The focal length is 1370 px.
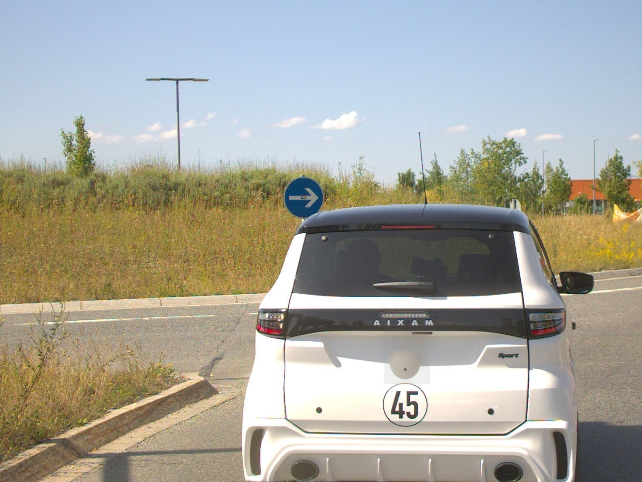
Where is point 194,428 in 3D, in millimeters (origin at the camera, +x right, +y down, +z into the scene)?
(-822, 1212, 8962)

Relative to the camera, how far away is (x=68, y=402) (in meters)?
8.94

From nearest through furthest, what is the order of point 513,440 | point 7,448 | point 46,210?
1. point 513,440
2. point 7,448
3. point 46,210

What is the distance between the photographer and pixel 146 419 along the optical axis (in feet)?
29.2

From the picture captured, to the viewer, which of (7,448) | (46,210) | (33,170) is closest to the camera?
(7,448)

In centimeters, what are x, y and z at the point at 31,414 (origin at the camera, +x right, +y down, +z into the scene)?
(-172, 102, 816)

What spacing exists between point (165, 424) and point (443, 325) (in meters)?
3.62

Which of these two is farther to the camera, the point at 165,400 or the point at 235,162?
the point at 235,162

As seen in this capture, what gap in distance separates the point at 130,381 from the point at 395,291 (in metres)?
4.46

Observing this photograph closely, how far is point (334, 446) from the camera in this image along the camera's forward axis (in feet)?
19.6

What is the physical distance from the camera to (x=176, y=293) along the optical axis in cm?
1828

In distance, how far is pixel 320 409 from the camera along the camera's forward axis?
19.5 feet

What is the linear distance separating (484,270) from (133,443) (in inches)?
128

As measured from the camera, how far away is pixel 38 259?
20.7 metres

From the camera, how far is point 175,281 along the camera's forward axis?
788 inches

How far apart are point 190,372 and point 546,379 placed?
19.8 ft

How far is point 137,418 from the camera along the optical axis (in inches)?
347

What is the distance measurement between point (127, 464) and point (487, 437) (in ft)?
9.04

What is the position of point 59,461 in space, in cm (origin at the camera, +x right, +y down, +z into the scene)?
(-145, 121, 764)

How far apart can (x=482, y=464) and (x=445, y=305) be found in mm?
689

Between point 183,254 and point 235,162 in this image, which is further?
point 235,162

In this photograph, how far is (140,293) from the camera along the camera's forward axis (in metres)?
18.4
